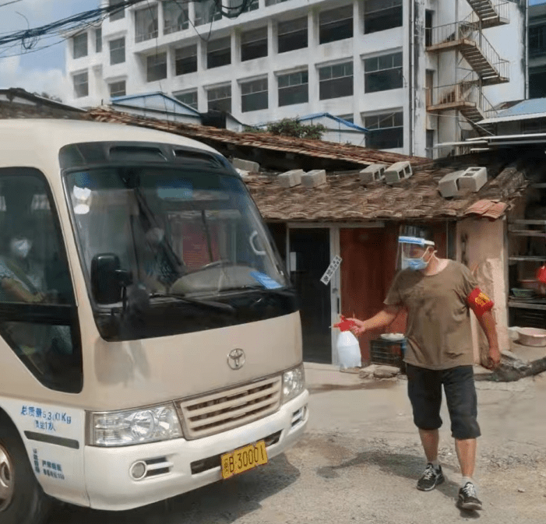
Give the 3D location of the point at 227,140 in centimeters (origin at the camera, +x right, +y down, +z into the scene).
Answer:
(-84, -227, 1363)

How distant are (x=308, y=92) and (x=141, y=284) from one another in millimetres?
32346

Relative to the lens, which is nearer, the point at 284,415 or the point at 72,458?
the point at 72,458

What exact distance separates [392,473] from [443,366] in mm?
1342

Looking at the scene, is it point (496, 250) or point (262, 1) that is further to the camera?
point (262, 1)

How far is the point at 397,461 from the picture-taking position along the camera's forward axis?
6.35 meters

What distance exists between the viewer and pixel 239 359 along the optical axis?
4743 mm

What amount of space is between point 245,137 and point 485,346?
6.59 m

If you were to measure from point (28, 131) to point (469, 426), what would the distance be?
141 inches

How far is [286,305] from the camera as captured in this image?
516 cm

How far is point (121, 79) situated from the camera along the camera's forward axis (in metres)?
46.5

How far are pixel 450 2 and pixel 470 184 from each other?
2645 cm

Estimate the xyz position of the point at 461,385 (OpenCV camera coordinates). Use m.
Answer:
(1.33, 0.87, 5.17)

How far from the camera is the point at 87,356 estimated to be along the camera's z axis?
4228 mm

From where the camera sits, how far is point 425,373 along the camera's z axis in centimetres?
533

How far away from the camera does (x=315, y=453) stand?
21.8 ft

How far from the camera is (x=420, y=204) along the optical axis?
9.94 metres

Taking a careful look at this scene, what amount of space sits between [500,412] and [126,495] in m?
5.09

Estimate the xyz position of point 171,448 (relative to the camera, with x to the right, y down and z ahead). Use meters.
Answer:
(-0.59, 1.09, 4.33)

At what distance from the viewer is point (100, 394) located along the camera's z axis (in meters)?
4.20

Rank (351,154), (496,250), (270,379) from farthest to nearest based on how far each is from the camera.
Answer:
(351,154) > (496,250) > (270,379)

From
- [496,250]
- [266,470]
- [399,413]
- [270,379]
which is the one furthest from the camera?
[496,250]

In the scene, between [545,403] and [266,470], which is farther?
[545,403]
